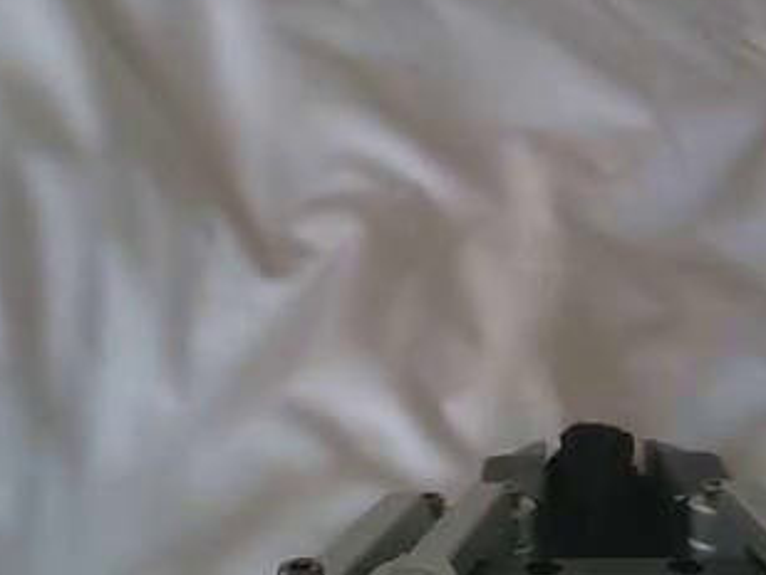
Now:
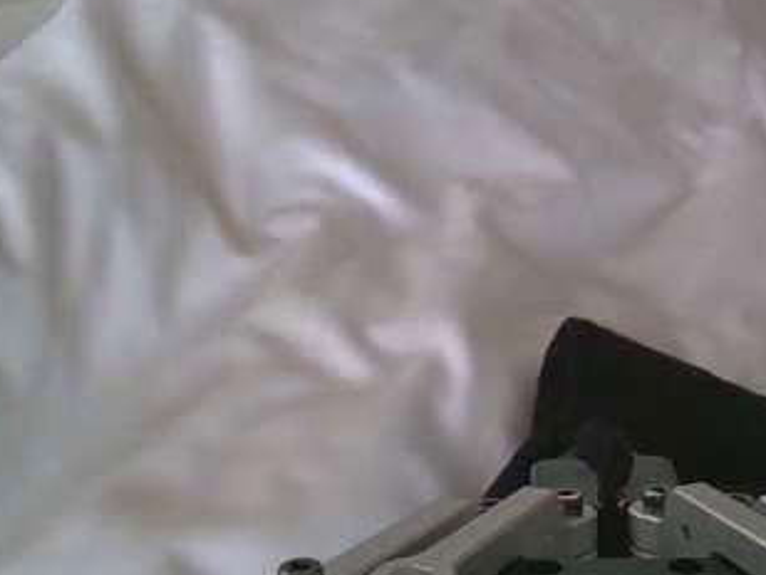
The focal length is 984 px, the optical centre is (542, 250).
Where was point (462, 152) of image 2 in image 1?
[521, 101]
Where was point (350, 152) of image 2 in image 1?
[390, 117]
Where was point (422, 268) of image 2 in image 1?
[493, 281]
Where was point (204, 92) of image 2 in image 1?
[206, 52]
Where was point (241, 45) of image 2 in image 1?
out of view
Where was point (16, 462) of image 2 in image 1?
out of view
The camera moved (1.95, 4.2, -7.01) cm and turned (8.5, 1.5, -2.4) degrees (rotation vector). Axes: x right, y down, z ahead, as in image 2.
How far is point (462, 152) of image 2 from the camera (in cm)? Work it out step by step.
Same point in image 1: (521, 101)
Lens distortion: small
With the camera's turn undone = (521, 101) rotated by (-8.5, -1.5, 2.4) degrees = (499, 247)
Disparity in y = 247 - 152 = 95 px
Pixels from centre = 247 - 250 = -3 px
Depth = (focal length · move down - pixels from centre · move ahead) / disparity = (984 · 4.2 - (-3) · (-7.01)) / 95 = (4132.8 - 21.03) / 95 = 4111.77 / 95 = 43.3 cm
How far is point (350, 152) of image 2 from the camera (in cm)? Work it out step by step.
Same point in image 1: (390, 117)
Lens distortion: small
With the camera's turn undone = (390, 117) rotated by (-8.5, -1.5, 2.4) degrees = (368, 257)
Disparity in y = 257 - 152 = 105 px
Pixels from centre = 257 - 250 = 7 px
Depth = (focal length · move down - pixels from centre · move ahead) / disparity = (984 · 4.2 - 7 · (-7.01)) / 105 = (4132.8 - (-49.07)) / 105 = 4181.87 / 105 = 39.8 cm
